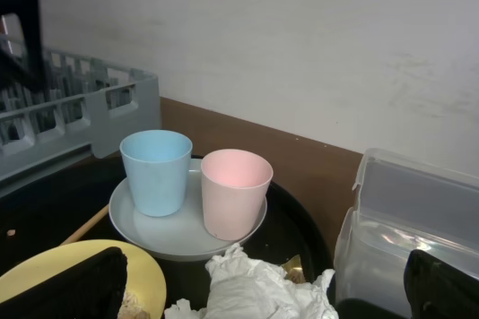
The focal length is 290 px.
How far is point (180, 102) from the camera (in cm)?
72.3
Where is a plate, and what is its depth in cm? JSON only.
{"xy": [173, 237], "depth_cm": 32.7}
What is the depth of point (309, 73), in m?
0.58
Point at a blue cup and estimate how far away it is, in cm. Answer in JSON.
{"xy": [155, 149], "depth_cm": 35.3}
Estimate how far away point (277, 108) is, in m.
0.64
